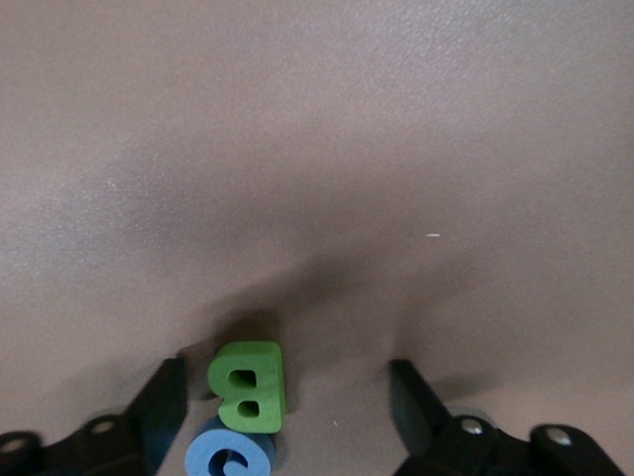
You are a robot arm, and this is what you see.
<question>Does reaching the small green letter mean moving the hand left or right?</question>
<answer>I'd say left.</answer>
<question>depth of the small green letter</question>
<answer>That's 14.6 cm.</answer>
